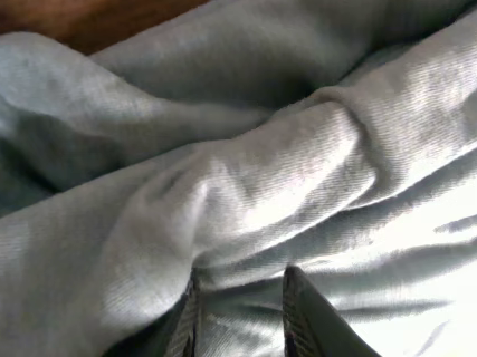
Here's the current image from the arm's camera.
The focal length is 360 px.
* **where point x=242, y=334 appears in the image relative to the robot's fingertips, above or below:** below
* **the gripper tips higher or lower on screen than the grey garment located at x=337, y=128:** lower
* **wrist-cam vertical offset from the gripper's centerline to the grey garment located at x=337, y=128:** up: 0.04 m
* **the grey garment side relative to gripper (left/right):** right
